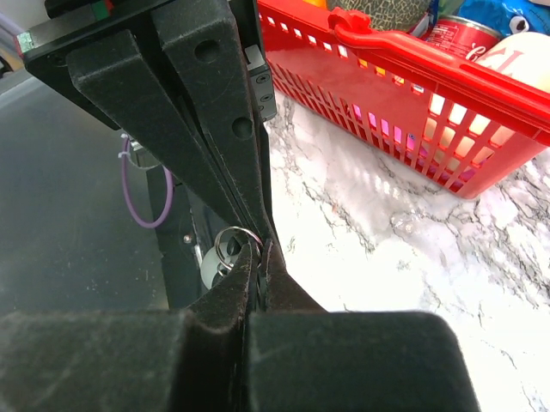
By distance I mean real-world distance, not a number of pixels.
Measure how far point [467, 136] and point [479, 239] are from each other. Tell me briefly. 17.3 centimetres
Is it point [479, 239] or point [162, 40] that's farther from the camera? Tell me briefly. point [479, 239]
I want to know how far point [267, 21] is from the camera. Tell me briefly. That's 28.8 centimetres.
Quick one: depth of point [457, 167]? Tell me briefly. 30.0 centimetres.
